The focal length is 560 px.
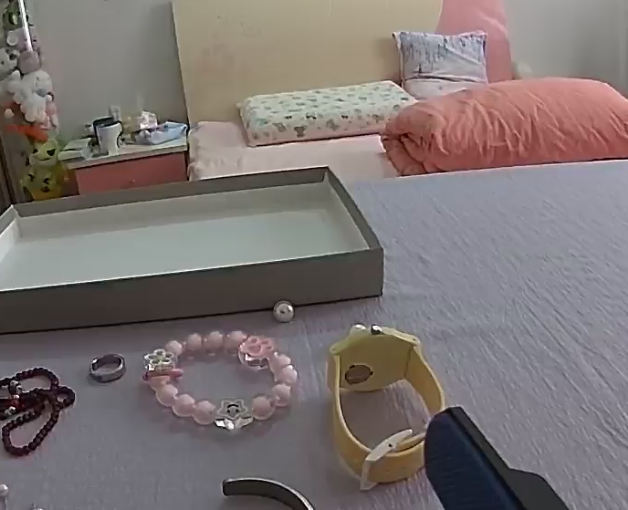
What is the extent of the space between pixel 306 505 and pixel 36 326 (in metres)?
0.237

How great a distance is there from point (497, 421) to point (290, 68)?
2.189 metres

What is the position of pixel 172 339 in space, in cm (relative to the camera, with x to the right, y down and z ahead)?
(-8.7, 5.3, 33.9)

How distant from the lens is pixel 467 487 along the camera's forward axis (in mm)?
90

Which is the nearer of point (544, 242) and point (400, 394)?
point (400, 394)

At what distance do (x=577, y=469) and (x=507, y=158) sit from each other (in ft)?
3.746

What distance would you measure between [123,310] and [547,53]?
8.935ft

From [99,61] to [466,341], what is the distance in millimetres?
2266

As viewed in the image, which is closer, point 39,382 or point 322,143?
point 39,382

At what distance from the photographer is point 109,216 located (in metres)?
0.528

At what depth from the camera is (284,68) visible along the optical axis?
2.263 metres

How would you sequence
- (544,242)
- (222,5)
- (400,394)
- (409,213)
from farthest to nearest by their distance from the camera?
(222,5) > (409,213) > (544,242) > (400,394)

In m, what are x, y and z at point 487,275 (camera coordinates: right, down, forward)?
(0.126, 0.015, 0.393)

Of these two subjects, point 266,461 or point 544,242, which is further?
point 544,242

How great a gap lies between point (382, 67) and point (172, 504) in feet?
7.621

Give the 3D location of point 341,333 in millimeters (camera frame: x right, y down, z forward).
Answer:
(17, 47, 338)

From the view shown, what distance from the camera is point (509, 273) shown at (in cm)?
39.5

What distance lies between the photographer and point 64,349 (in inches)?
12.97

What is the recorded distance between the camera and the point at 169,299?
35.4 cm

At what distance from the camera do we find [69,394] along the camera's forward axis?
28.6 centimetres

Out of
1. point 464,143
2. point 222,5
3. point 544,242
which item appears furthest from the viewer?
point 222,5

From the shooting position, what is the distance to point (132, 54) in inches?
86.07

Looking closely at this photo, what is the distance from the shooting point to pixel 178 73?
7.405ft
